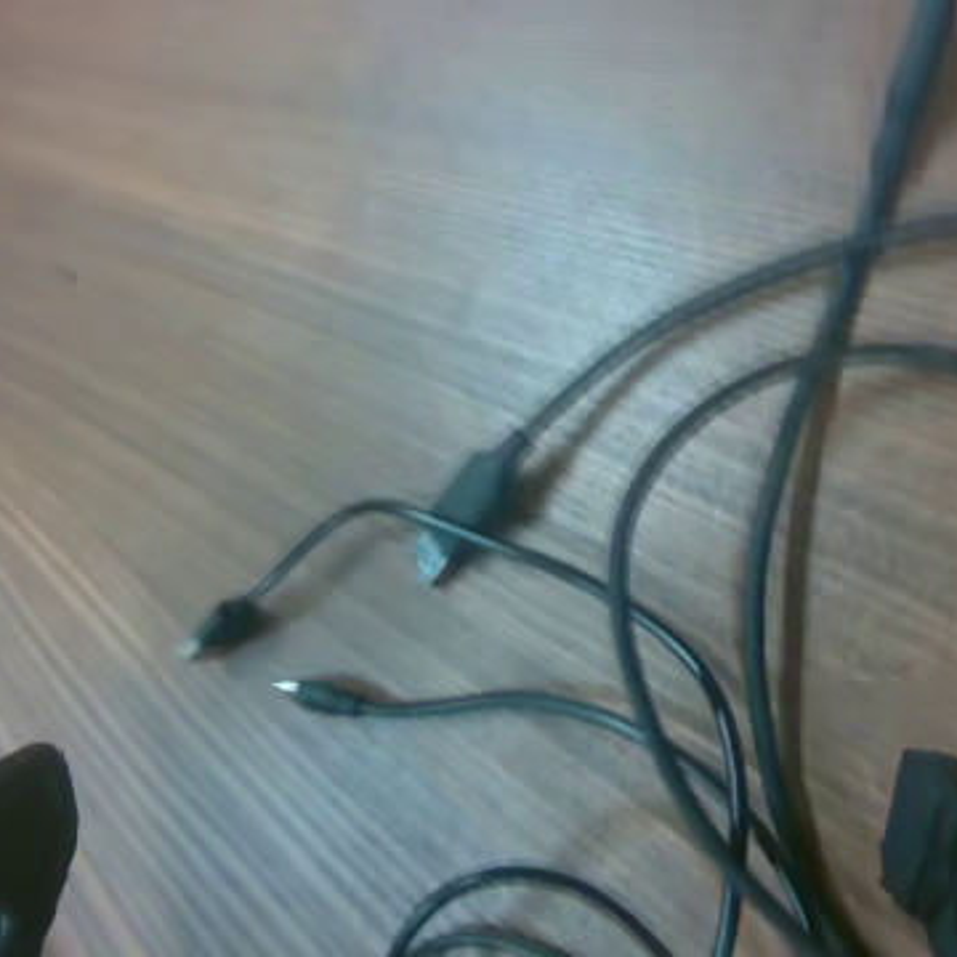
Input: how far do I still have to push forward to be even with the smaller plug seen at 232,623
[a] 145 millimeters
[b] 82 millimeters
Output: a
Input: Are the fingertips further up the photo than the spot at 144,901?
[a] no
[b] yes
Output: b
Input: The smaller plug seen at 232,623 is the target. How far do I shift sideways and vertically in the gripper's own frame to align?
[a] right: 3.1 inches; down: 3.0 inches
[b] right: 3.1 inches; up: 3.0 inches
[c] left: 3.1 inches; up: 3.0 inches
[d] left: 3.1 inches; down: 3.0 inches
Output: d
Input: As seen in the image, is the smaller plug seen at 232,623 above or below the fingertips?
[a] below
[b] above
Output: b
